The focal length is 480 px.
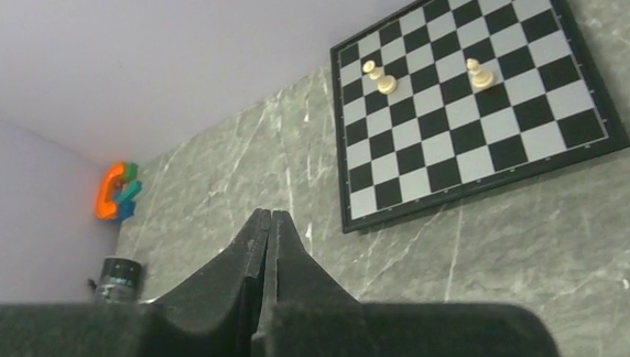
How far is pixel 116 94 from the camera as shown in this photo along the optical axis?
847 millimetres

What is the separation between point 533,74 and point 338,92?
0.893 feet

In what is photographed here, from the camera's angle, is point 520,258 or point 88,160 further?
point 88,160

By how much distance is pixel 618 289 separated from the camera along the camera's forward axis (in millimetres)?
430

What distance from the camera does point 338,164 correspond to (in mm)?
654

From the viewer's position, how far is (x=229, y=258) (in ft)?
0.33

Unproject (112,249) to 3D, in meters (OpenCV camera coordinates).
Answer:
(-0.441, 0.154, 1.022)

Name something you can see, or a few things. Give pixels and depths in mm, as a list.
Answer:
- chessboard (474, 94): 567 mm
- long black tube (121, 276): 835 mm
- orange C-shaped toy (109, 191): 1023 mm

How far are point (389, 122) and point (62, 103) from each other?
626mm

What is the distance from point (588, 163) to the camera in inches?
18.99

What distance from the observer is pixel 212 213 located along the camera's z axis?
82.1cm

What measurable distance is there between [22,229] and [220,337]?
995mm

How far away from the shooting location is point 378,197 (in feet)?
1.95

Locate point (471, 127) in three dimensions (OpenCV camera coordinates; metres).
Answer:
(0.178, -0.059, 0.552)

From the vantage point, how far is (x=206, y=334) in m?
0.04

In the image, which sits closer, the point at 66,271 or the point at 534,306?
the point at 534,306

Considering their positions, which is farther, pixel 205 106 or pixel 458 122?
pixel 205 106

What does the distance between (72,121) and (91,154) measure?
0.392 feet
